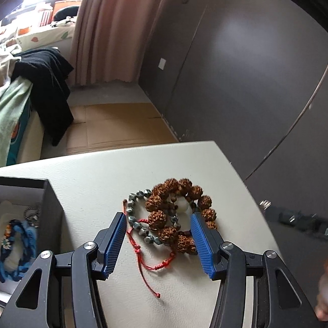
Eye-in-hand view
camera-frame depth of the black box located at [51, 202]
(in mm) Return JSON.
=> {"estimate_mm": 107}
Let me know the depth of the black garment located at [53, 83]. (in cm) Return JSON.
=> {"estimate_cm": 52.4}
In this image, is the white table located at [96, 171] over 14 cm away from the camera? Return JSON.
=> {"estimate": true}
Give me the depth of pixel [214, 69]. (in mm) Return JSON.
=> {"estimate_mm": 647}
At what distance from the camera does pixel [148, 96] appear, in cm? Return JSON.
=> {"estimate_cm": 131.1}
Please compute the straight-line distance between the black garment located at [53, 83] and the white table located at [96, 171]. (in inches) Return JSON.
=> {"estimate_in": 26.7}
